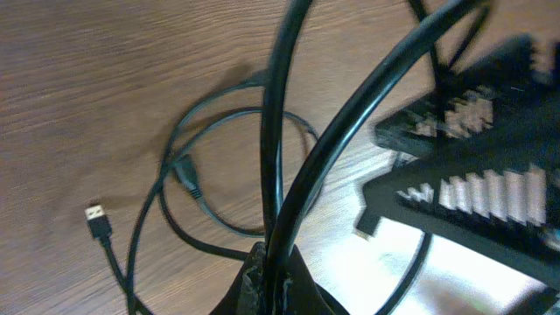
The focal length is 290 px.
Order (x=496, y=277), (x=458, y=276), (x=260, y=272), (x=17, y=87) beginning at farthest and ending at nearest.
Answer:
1. (x=496, y=277)
2. (x=458, y=276)
3. (x=17, y=87)
4. (x=260, y=272)

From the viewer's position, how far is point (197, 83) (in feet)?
0.91

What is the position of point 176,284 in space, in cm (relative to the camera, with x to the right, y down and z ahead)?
(-10.2, 12.4, 27.6)

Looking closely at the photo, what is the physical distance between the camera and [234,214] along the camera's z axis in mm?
293

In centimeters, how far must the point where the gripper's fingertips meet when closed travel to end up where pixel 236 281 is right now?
3.0

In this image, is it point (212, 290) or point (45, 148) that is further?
point (212, 290)

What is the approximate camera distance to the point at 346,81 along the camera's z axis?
333 millimetres

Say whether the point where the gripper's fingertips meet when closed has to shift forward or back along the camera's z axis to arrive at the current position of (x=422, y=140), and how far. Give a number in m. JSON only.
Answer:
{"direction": "forward", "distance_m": 0.060}

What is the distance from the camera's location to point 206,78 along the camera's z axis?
281mm

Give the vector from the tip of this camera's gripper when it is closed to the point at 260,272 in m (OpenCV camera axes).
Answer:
(-0.004, -0.005, -0.025)

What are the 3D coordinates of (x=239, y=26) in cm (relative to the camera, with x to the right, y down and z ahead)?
(-4.2, -13.5, 29.1)

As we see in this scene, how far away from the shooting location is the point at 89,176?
25.0 cm

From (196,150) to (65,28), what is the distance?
0.495 feet

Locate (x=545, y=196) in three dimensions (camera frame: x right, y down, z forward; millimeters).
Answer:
(81, 12, 86)

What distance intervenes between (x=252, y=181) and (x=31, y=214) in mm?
192

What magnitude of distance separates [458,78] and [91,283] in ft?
1.05

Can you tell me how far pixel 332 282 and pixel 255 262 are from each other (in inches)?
11.45

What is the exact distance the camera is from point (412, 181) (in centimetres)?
10.6

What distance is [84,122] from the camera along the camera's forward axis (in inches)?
9.76

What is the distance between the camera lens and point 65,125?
0.24m

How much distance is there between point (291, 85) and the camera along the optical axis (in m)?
0.31

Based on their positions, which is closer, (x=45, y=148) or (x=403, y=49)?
(x=403, y=49)

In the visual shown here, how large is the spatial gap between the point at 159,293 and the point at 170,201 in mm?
89

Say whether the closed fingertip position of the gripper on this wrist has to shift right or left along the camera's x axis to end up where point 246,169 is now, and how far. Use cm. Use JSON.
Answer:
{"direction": "left", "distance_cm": 3.5}

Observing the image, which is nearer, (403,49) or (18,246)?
(403,49)

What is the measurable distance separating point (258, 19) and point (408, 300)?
1.287ft

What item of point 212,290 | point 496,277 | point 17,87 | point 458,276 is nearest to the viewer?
point 17,87
